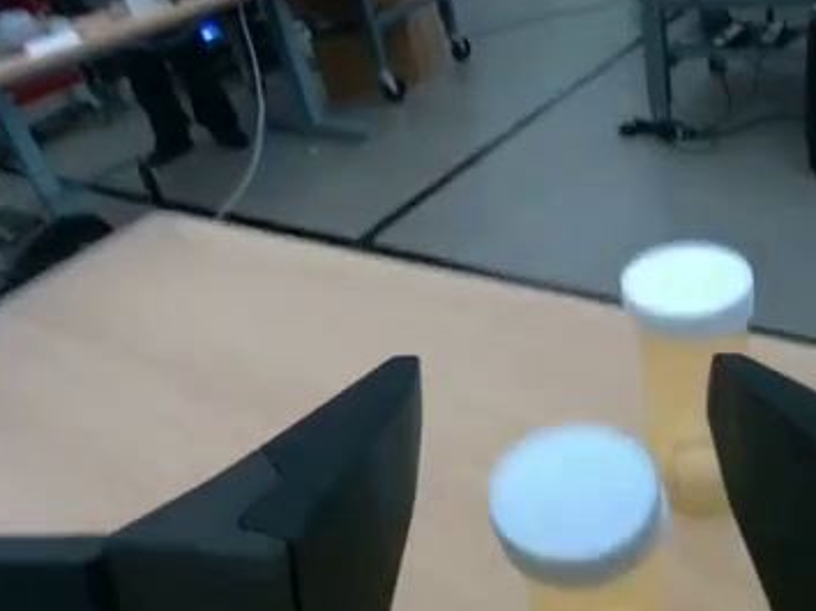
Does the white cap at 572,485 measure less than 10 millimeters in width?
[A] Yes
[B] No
[B] No
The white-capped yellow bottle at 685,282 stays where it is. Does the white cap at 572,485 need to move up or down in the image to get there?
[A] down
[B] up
[B] up
